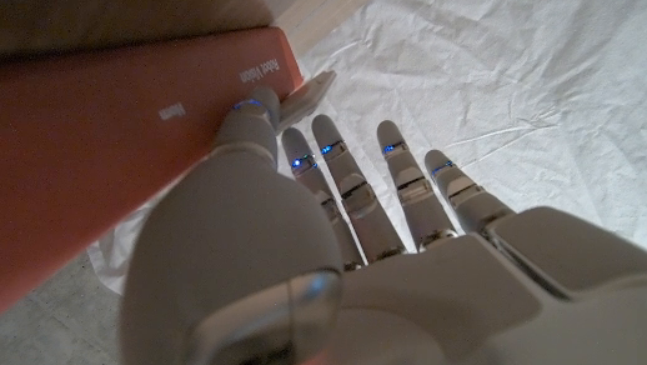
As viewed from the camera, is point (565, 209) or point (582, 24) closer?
point (582, 24)

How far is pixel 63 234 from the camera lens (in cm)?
6.6

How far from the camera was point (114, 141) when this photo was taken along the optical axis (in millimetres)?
80

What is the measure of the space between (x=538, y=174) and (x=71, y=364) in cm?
122.1

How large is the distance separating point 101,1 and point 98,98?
0.022 m

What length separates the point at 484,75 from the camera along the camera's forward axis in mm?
469

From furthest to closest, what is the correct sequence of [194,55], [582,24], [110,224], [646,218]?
[646,218] > [582,24] > [194,55] > [110,224]

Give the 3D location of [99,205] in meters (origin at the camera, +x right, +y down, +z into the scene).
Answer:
(-0.057, 0.005, 0.073)

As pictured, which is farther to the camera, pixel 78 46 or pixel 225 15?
pixel 225 15

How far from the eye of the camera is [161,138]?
93 mm

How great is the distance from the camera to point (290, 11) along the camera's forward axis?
0.190m

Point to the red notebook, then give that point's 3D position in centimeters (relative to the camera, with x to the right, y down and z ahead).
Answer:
[74,163], at (-6.0, -0.4, 7.0)

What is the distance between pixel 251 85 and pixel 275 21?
0.063 metres

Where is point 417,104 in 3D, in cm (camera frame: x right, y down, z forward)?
(17.9, -13.5, 51.3)

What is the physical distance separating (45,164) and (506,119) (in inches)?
23.14

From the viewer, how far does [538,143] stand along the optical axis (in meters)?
0.490

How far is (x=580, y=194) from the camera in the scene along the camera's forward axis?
507mm

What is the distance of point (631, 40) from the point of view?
1.296 ft
